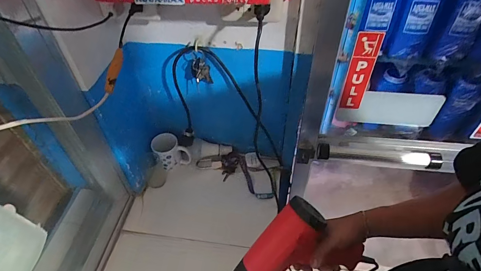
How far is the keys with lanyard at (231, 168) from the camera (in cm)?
95.9
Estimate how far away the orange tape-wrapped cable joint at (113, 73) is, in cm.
57.5
